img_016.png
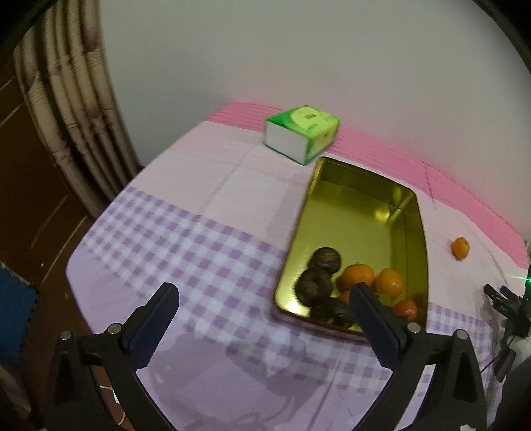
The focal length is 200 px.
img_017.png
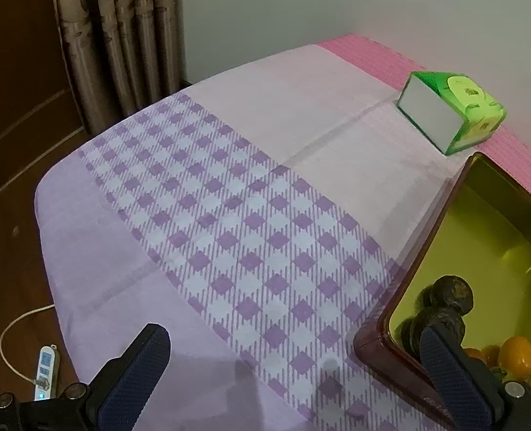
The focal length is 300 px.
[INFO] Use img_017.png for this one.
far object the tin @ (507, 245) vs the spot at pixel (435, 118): the spot at pixel (435, 118)
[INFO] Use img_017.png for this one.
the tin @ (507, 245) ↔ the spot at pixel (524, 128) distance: 28 centimeters
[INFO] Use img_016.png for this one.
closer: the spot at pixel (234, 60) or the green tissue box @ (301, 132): the green tissue box @ (301, 132)
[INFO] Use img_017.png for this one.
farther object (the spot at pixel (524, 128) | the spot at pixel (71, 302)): the spot at pixel (524, 128)
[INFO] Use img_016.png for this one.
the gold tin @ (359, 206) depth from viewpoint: 30 centimeters
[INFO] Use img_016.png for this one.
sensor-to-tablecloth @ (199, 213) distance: 28 centimeters
